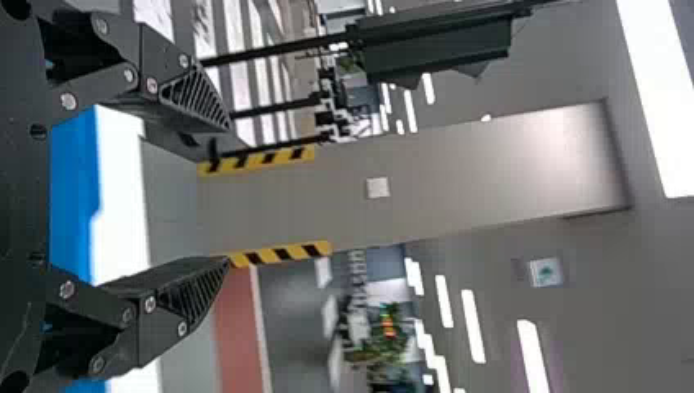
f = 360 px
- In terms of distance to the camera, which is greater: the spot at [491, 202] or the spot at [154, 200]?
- the spot at [491, 202]
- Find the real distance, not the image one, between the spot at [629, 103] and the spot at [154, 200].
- 267cm
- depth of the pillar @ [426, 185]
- 221cm
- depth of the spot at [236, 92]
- 356cm
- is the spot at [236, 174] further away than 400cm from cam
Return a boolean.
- false
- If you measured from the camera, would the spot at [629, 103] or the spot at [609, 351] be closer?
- the spot at [629, 103]
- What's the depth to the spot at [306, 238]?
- 221cm
